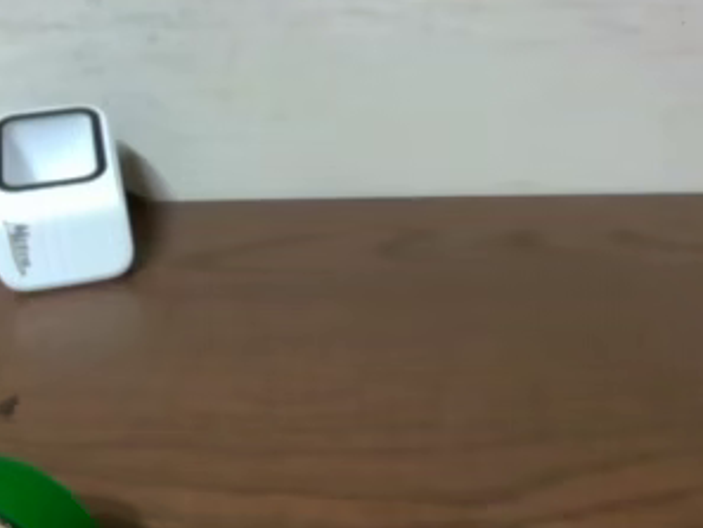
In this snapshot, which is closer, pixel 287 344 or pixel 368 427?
pixel 368 427

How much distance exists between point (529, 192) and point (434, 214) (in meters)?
0.080

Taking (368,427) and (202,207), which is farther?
(202,207)

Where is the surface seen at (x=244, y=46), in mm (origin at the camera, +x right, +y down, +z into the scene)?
(-77, -155, 559)

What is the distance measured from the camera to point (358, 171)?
59.9cm

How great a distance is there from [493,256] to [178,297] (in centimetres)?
20.7

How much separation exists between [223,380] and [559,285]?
21.6 cm

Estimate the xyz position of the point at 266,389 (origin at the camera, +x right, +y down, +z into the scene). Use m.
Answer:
(-0.044, 0.065, 0.394)

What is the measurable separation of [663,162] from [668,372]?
9.47 inches

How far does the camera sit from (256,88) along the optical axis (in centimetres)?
57.3

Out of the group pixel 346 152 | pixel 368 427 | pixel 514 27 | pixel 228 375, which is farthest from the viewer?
pixel 346 152

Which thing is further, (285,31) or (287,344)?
(285,31)

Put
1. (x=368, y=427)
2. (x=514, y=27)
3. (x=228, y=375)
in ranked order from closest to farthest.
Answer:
(x=368, y=427), (x=228, y=375), (x=514, y=27)

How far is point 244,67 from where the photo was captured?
1.858ft

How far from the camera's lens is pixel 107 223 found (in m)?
0.485

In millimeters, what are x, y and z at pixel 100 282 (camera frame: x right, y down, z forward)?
(-166, 13, 502)

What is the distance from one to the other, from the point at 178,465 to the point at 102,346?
11.8cm

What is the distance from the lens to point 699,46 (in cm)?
54.7

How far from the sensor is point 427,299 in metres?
0.470

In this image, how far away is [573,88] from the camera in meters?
0.562

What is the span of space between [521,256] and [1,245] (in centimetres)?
33.2

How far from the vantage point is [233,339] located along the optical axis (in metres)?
0.436

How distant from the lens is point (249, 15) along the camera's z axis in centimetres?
55.0
